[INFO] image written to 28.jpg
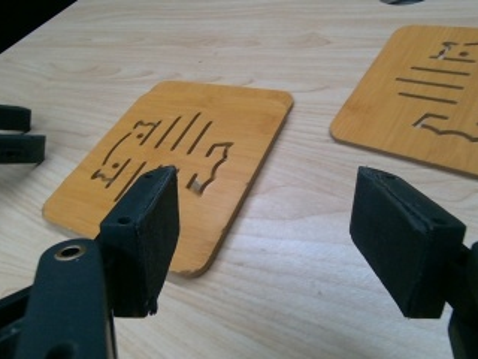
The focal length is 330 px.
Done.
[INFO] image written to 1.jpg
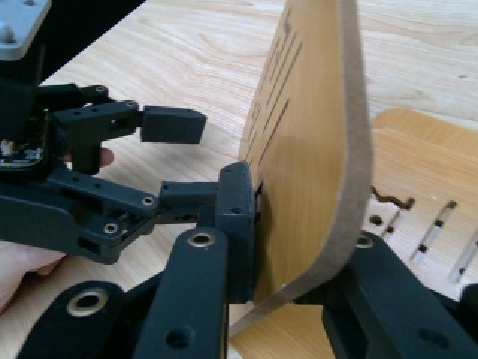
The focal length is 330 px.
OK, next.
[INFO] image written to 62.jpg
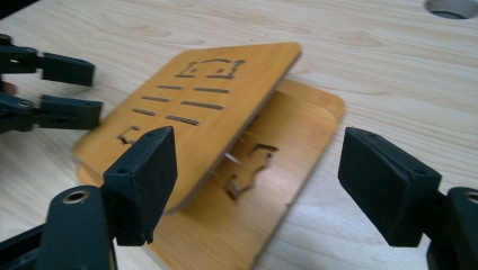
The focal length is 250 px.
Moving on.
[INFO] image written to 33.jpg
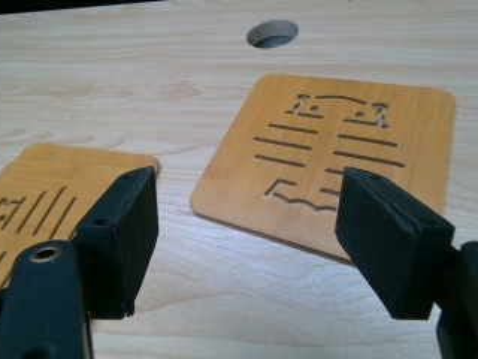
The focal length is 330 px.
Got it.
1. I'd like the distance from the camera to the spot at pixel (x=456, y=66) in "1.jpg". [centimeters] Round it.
Approximately 20 centimetres.
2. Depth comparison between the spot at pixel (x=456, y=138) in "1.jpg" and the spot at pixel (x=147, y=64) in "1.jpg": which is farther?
The spot at pixel (x=147, y=64) in "1.jpg".
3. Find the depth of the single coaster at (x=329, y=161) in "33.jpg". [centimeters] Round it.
Approximately 21 centimetres.
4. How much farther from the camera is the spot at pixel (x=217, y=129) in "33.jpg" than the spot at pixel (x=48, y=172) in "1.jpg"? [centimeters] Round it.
11 centimetres.
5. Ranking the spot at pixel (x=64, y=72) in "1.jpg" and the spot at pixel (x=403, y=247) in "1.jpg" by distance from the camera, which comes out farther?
The spot at pixel (x=64, y=72) in "1.jpg".
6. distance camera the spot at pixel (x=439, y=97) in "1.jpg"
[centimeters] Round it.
Approximately 19 centimetres.
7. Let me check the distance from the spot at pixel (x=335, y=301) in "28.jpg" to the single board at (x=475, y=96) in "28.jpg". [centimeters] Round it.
Approximately 16 centimetres.
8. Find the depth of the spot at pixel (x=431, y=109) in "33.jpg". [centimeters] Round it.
Approximately 22 centimetres.
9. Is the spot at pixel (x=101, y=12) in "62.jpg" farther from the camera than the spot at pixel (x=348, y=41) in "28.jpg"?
Yes.
